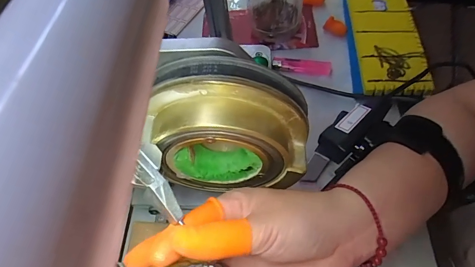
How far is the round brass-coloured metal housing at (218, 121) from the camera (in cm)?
22.2
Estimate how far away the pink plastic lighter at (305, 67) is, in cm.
44.9
